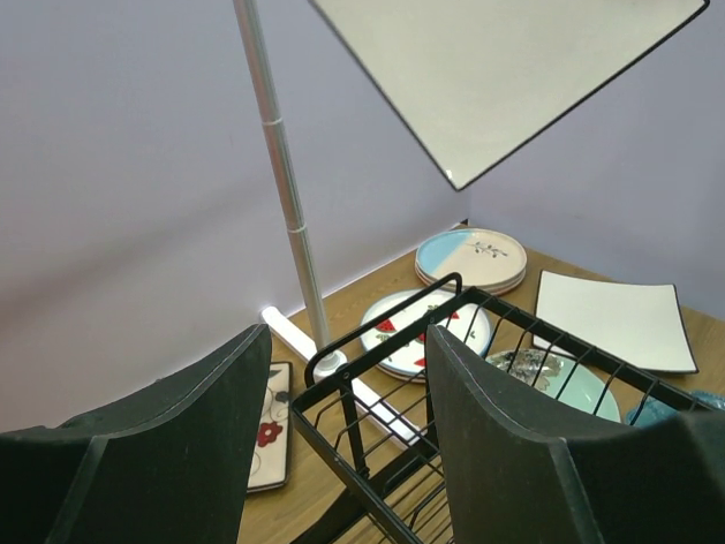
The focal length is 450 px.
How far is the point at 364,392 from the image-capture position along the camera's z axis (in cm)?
61.8

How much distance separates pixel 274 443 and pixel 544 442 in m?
0.569

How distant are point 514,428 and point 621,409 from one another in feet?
2.015

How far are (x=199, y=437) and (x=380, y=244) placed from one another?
2.769ft

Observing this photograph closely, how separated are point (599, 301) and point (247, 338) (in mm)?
751

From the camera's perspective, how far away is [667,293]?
2.425 ft

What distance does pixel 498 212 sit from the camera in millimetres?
1022

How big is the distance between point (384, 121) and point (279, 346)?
434mm

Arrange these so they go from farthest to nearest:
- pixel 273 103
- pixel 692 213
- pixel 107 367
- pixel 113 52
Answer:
pixel 692 213, pixel 107 367, pixel 113 52, pixel 273 103

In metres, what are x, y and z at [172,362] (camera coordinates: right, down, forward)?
(-0.300, 0.143, 0.709)

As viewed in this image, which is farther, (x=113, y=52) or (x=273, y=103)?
(x=113, y=52)

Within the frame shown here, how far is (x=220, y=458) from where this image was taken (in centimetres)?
9.9

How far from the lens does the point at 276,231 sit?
2.455 ft

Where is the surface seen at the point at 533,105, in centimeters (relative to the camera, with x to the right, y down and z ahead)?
(13.8, -13.5, 36.4)

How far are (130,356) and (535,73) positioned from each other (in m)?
0.634

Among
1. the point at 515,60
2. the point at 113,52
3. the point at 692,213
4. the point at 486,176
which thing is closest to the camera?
the point at 515,60

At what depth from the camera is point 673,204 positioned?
2.439 feet

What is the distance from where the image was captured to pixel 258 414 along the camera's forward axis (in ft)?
0.436

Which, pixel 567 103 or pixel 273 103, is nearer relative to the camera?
pixel 567 103

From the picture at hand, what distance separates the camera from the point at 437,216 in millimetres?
1009

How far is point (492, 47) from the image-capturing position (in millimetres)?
366

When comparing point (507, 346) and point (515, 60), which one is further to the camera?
point (507, 346)

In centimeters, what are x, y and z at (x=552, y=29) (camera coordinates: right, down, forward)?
(14.9, -19.0, 35.1)
